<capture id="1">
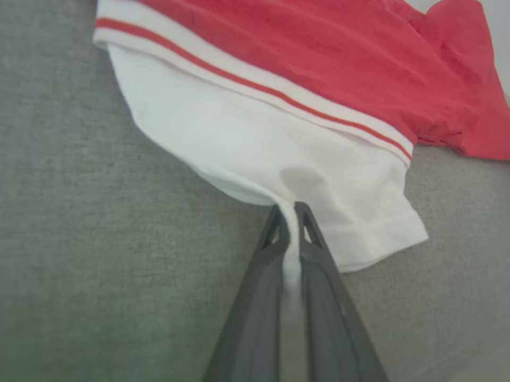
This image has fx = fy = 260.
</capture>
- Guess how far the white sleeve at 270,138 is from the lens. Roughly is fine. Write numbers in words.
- one hundred eighteen millimetres
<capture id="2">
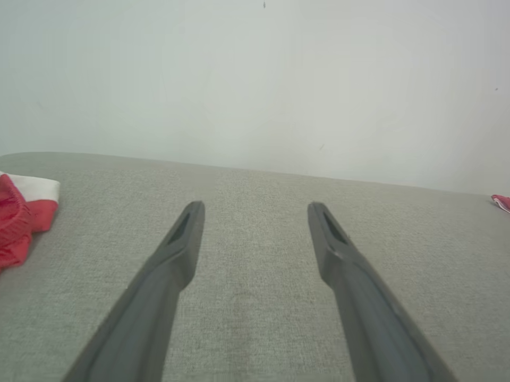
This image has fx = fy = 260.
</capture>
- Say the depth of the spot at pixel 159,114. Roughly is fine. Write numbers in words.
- five hundred nineteen millimetres
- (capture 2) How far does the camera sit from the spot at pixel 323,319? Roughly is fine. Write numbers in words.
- one hundred ninety-four millimetres
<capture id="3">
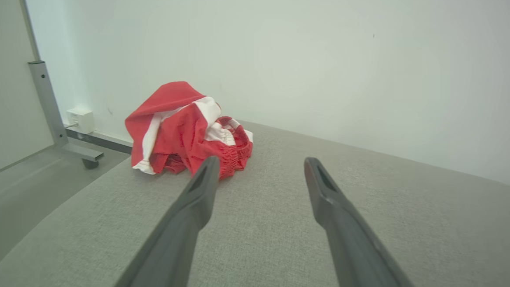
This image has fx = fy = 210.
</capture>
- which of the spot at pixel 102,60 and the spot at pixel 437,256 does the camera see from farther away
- the spot at pixel 102,60
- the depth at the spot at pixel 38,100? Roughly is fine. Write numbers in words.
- six hundred eighty millimetres
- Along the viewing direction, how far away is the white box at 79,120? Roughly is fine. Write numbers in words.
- eight hundred seventeen millimetres
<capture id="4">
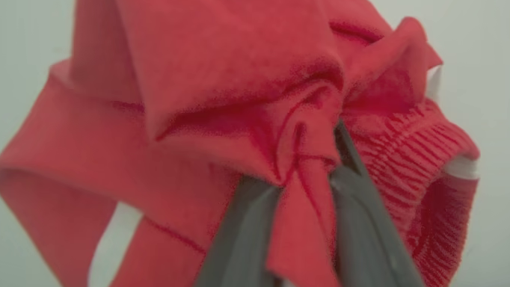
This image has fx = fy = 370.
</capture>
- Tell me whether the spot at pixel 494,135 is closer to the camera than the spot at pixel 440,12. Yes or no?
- no
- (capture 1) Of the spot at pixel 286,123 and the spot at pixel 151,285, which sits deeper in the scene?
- the spot at pixel 286,123
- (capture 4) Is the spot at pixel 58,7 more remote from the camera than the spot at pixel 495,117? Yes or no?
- no
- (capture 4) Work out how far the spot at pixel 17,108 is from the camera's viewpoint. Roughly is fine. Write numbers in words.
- three hundred ninety-seven millimetres
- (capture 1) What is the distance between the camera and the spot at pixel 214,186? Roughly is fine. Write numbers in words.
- one hundred three millimetres
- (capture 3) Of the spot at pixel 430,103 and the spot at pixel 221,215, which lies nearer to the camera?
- the spot at pixel 221,215
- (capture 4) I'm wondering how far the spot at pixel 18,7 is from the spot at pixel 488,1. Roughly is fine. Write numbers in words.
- five hundred seven millimetres
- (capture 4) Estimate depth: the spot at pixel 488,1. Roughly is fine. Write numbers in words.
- three hundred seventy-eight millimetres
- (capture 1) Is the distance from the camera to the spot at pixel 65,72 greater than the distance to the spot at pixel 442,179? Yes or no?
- no
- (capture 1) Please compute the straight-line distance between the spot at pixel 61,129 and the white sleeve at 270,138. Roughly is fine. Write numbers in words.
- seventy-seven millimetres
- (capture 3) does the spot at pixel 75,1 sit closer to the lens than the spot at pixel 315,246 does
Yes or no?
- no
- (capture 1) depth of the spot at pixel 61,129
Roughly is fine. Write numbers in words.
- ninety-one millimetres
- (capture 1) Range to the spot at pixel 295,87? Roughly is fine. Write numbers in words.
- one hundred thirty-seven millimetres
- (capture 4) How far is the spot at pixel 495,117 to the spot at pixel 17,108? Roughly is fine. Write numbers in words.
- five hundred sixty-one millimetres
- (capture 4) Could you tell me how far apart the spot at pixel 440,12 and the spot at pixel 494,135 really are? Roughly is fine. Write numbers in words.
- one hundred eighty-two millimetres
